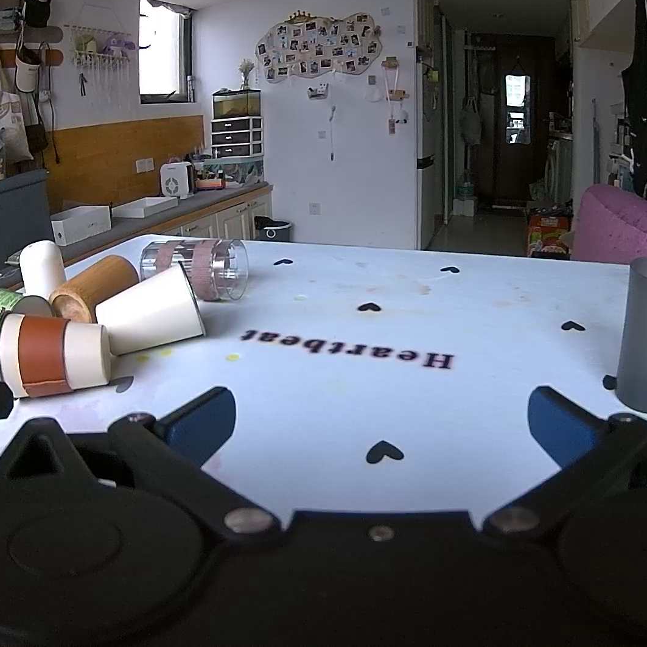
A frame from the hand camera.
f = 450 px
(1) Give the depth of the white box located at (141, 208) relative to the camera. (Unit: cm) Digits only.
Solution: 216.1
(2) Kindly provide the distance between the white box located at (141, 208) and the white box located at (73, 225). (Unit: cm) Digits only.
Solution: 47.5
